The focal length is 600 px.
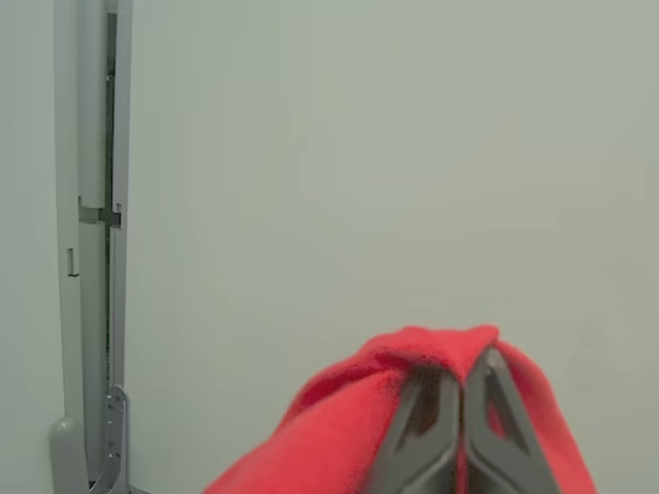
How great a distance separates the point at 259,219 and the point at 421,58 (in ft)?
0.893

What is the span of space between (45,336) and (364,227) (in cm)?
39.2

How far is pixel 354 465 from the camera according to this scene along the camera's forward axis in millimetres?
86

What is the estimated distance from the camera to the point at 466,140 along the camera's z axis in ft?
2.039

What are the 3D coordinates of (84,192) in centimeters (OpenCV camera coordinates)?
(-30.0, -6.4, 81.3)

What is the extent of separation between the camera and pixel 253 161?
2.464 feet

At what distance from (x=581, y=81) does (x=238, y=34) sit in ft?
1.289

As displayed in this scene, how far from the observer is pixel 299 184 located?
724mm

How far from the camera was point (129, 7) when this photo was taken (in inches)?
31.83

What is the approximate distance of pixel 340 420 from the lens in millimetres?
92

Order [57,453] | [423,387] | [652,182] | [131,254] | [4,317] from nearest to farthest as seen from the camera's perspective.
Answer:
[423,387]
[652,182]
[4,317]
[57,453]
[131,254]

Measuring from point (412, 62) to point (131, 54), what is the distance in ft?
1.244

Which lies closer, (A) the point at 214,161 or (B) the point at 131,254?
(A) the point at 214,161

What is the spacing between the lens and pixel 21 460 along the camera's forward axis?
0.745 m

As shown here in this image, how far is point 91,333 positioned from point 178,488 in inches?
9.98

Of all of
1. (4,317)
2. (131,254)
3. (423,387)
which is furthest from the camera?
(131,254)

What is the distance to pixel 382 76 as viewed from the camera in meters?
0.658

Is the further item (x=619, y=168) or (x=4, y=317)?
(x=4, y=317)

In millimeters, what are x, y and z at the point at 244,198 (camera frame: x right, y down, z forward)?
(-99, -57, 764)

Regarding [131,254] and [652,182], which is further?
[131,254]

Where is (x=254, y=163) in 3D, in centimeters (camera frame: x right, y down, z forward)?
(-8.5, -9.7, 75.0)

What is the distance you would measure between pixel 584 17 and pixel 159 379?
70.2 centimetres

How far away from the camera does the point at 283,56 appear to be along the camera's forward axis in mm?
712
